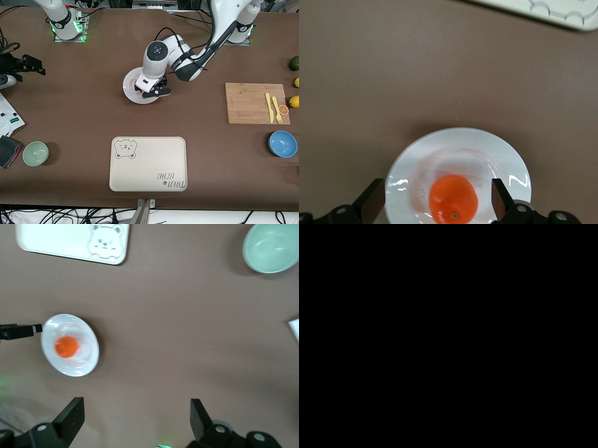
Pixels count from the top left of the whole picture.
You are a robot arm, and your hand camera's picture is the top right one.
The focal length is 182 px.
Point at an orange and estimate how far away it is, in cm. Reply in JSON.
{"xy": [453, 203], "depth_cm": 24.5}
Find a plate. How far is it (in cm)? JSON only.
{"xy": [458, 142], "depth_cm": 27.6}
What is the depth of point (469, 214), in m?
0.25
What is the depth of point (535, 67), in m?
0.28
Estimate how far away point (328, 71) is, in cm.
26.2
